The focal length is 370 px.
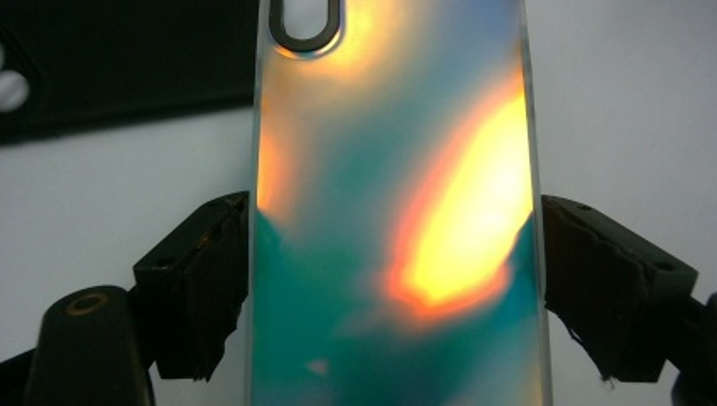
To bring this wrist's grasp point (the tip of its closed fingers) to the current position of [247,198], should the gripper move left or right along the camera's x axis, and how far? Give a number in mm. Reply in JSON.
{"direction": "left", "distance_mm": 36}

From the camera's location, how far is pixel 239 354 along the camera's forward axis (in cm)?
12.4

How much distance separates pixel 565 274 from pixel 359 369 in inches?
1.94

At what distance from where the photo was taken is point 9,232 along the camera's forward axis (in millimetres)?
148

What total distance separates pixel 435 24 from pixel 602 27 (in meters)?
0.119

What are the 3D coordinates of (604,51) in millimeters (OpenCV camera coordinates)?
(106, -66, 157)

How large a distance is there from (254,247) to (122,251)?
9.4cm

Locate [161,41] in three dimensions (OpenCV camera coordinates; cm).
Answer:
(-8.4, -7.0, 15.6)

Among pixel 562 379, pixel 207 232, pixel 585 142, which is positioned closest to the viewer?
pixel 207 232

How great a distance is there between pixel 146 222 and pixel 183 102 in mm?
51

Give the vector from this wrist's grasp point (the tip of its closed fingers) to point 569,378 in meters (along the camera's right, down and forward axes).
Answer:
(0.063, 0.053, 0.012)

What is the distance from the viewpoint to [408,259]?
3.16 inches

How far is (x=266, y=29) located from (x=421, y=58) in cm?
3.8

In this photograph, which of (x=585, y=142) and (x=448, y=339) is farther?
(x=585, y=142)

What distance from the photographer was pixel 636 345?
6.1 cm

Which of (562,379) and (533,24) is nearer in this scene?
(562,379)

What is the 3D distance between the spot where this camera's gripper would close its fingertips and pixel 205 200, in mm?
80

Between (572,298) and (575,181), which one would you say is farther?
(575,181)

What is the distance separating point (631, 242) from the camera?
68 millimetres

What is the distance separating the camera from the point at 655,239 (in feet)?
0.451

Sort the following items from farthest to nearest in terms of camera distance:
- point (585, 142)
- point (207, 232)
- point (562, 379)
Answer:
point (585, 142) > point (562, 379) > point (207, 232)

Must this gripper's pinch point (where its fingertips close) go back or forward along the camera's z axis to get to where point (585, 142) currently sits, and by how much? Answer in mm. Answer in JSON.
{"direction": "forward", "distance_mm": 34}

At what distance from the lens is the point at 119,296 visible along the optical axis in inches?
2.51

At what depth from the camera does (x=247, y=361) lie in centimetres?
7.8

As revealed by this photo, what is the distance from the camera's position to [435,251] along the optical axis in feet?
0.264

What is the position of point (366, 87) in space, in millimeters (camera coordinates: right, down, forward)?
(2, -27, 86)

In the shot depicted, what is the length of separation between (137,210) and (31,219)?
45 mm
